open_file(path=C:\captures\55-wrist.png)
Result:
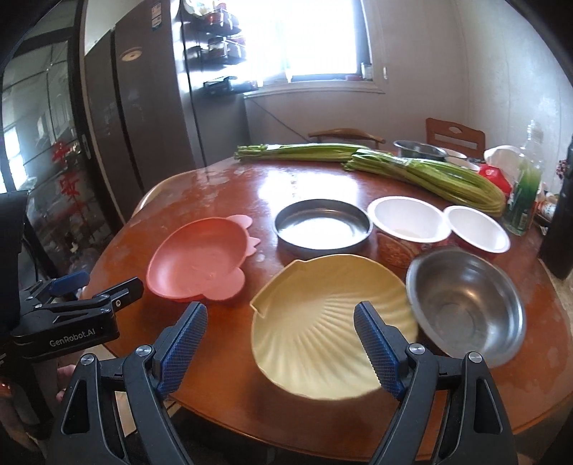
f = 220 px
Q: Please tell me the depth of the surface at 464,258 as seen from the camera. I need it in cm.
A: About 18.5 centimeters.
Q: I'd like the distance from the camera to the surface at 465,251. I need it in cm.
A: Looks like 18.6 centimeters.
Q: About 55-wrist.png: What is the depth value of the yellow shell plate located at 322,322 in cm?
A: Close to 19.3 centimeters.
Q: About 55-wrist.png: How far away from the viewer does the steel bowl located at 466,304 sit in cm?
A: 17.6 centimeters from the camera.
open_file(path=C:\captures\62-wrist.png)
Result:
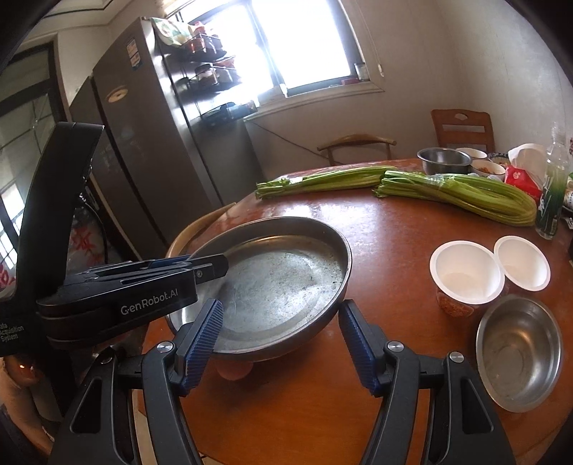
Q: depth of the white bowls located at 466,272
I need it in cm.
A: Depth: 23.5 centimeters.
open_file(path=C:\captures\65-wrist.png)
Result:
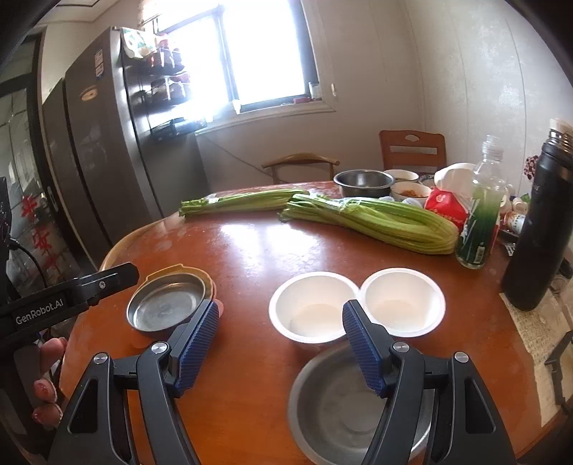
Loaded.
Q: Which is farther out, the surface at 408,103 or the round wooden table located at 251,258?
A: The surface at 408,103 is further away.
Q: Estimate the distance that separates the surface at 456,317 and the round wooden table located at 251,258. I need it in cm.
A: Approximately 37.8 centimeters.
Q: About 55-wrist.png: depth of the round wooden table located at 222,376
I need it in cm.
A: That's 16.2 centimeters.
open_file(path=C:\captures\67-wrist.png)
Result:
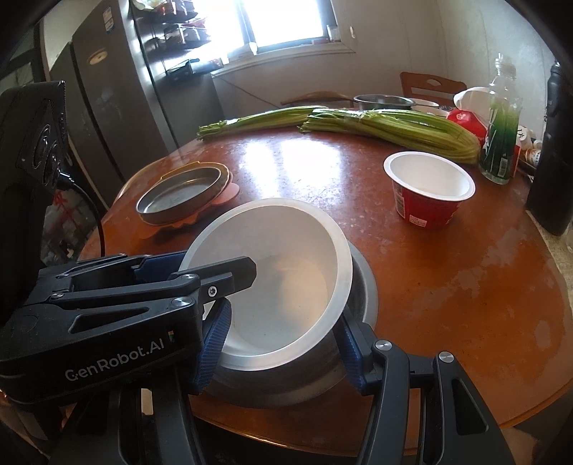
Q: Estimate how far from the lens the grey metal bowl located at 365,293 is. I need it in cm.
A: The depth is 12.8 centimeters.
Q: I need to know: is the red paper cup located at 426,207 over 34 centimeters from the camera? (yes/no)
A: No
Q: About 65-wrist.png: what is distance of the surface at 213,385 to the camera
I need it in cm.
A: Roughly 22.1 centimeters.
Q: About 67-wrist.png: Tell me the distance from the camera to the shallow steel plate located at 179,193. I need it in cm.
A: 32.3 centimeters from the camera.
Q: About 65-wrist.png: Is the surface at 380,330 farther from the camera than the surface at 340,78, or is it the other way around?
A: The farther one is the surface at 340,78.
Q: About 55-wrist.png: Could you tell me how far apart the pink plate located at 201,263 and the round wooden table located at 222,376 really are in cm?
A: The distance is about 15.8 centimeters.
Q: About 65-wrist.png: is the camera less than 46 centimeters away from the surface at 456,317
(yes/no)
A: Yes
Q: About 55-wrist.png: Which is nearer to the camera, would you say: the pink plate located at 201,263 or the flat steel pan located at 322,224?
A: The pink plate is in front.
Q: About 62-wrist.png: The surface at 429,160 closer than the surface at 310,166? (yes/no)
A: Yes
